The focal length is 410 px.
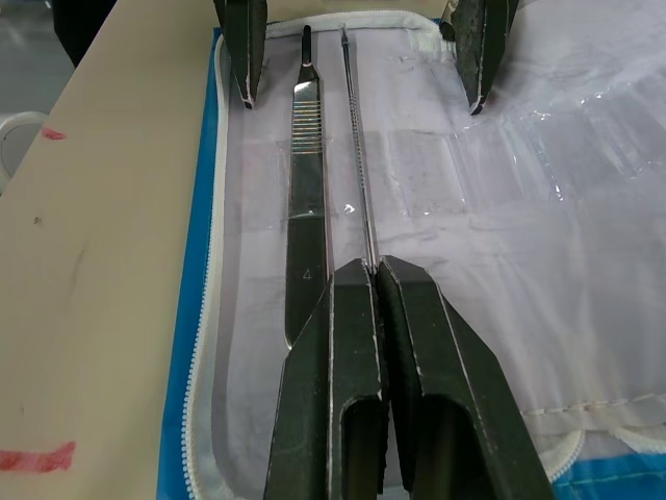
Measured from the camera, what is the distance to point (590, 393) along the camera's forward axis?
0.299 ft

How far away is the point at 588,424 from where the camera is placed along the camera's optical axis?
0.289 ft

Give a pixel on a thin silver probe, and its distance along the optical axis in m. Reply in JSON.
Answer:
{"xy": [357, 156], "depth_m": 0.126}

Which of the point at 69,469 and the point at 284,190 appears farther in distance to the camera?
the point at 284,190

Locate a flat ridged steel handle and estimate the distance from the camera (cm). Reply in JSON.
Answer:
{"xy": [308, 186], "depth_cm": 12.0}

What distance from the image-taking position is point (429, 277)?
0.280 feet

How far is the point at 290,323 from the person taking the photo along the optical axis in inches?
3.88

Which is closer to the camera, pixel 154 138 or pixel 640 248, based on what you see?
pixel 640 248

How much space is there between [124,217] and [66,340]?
0.038 m

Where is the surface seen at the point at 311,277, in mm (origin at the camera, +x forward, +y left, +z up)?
(104, 5, -8)

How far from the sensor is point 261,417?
8.9 centimetres

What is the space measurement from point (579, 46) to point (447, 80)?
4.5 cm

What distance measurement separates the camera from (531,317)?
0.100 m

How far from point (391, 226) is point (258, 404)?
0.057 m

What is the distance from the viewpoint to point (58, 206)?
125mm

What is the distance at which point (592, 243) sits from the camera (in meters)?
0.110

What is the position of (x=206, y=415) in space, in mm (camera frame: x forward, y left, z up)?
(90, 28, -37)
